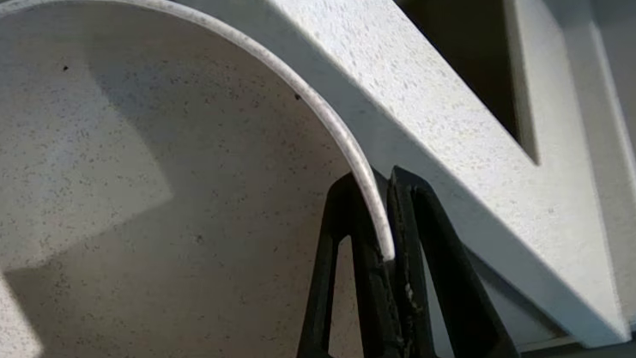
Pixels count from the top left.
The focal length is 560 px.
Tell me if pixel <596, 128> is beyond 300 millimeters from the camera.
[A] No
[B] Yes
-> B
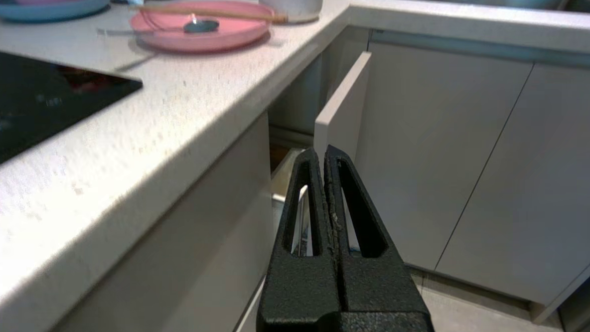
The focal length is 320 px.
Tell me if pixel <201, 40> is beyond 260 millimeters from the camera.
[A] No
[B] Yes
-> B
